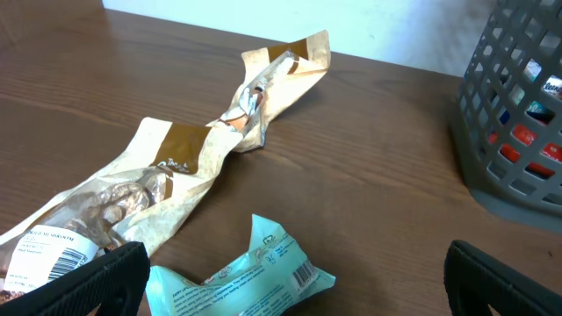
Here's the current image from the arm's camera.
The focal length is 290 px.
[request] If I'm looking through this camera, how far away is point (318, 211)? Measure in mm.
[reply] 286 millimeters
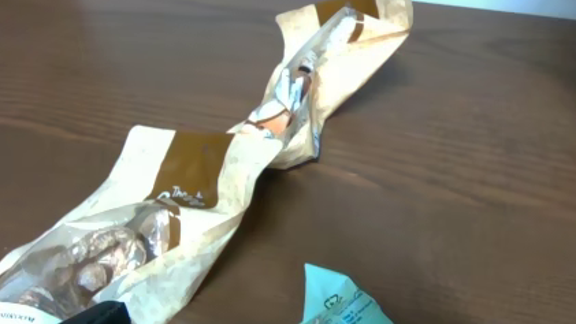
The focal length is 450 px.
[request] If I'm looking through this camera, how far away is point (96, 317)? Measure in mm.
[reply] 85 millimeters
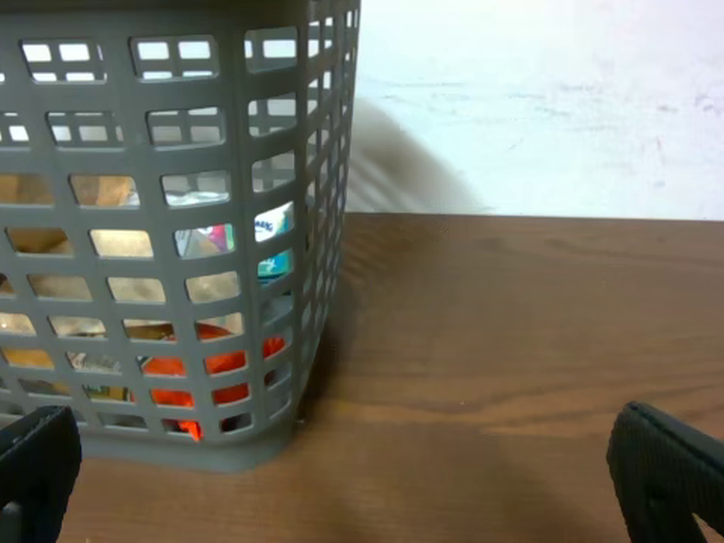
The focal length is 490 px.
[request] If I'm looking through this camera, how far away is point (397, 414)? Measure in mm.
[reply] 333 millimeters
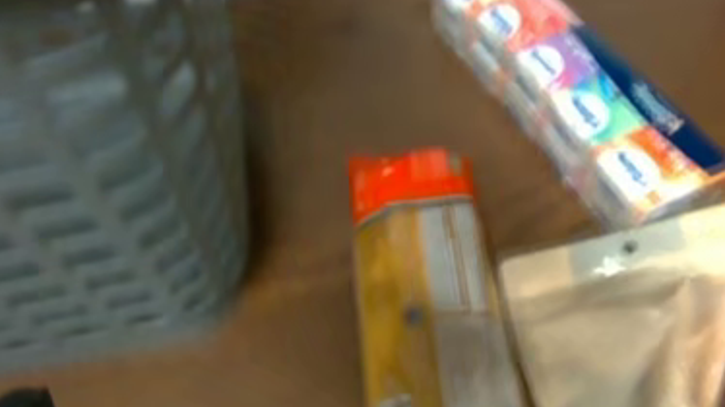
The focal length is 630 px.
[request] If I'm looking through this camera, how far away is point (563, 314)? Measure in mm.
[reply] 354 millimeters
